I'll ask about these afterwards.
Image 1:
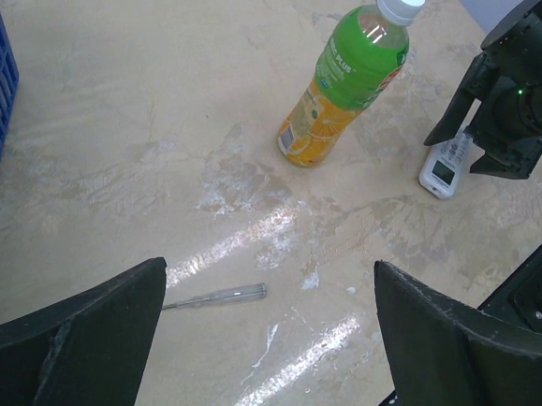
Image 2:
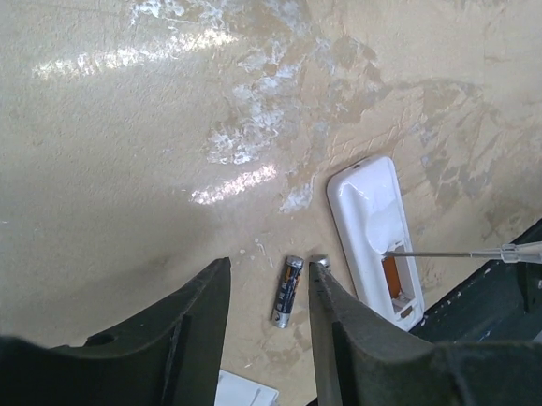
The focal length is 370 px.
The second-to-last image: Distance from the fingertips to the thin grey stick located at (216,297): twenty-two centimetres.
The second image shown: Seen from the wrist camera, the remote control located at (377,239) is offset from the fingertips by six centimetres right.
